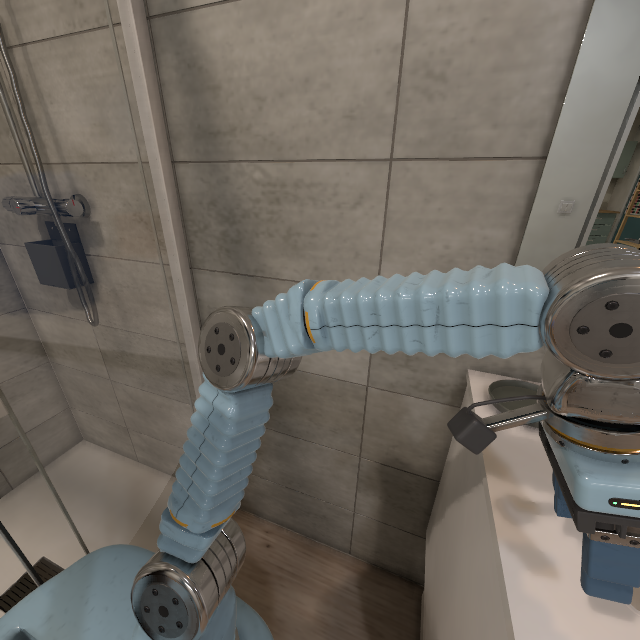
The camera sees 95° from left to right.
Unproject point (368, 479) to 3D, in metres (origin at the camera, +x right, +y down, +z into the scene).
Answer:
(0.144, 0.472, 0.858)

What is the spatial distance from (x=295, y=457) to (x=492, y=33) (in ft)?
3.453

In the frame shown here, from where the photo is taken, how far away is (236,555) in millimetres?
426

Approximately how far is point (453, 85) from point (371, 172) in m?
0.170

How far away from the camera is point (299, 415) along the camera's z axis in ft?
2.801

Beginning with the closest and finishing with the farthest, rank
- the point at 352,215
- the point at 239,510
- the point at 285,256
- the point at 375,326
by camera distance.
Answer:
the point at 375,326 < the point at 352,215 < the point at 285,256 < the point at 239,510

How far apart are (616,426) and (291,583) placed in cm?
115.3

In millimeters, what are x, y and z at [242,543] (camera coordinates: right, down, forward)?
(-118, 341, 442)

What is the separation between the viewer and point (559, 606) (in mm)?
269

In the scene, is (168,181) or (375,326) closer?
(375,326)

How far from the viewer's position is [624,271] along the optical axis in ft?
0.495

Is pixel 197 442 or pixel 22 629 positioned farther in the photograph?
pixel 22 629

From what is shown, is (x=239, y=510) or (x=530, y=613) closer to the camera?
(x=530, y=613)

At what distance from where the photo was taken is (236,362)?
1.001 feet

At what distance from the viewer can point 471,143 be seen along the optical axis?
474 millimetres

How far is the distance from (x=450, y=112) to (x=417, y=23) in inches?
5.29

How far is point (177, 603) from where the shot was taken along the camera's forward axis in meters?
0.353

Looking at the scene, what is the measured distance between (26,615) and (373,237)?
909 mm

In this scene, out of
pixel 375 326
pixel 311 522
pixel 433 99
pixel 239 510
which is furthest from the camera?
pixel 239 510

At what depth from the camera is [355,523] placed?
95.9 cm

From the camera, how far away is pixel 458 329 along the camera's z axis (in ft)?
0.693

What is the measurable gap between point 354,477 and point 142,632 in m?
0.602

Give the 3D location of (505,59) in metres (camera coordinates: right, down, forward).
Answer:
(0.271, -0.381, 0.423)
